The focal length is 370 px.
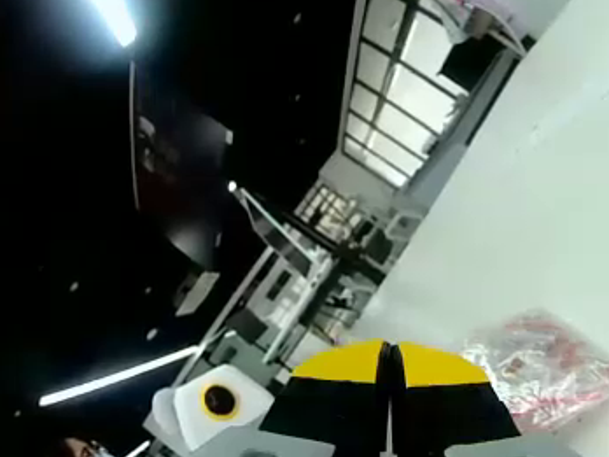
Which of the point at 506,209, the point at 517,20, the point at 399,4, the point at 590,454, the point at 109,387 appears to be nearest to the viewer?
the point at 590,454

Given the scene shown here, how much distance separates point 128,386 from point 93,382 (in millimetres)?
712

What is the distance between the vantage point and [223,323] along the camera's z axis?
637.1 centimetres

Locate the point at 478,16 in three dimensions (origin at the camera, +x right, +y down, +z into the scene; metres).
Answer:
(1.170, -1.462, 2.046)

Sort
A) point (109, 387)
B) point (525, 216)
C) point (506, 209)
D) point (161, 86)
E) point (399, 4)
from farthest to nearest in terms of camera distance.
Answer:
point (109, 387)
point (399, 4)
point (161, 86)
point (506, 209)
point (525, 216)

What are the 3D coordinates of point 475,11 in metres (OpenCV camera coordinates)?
(1.143, -1.497, 2.037)

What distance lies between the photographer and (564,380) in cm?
11.0

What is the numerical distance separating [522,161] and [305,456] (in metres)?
0.386

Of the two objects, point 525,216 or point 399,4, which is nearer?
point 525,216

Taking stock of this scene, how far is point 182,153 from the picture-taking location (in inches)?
33.39

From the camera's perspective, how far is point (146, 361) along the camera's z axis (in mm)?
4984

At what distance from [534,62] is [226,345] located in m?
6.357

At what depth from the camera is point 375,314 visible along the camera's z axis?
63.7cm

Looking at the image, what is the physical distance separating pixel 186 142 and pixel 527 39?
8.327ft

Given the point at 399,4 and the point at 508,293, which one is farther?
the point at 399,4

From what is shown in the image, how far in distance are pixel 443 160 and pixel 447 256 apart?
2.283m

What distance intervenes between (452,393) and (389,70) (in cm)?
466.2

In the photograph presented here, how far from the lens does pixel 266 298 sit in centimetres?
626.4

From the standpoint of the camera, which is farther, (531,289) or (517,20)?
(517,20)

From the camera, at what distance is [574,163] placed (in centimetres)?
21.1

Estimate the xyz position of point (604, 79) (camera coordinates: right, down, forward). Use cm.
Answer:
(25.0, -12.0, 21.7)

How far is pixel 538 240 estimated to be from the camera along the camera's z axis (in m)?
0.209

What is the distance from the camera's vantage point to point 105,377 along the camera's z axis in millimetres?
4055
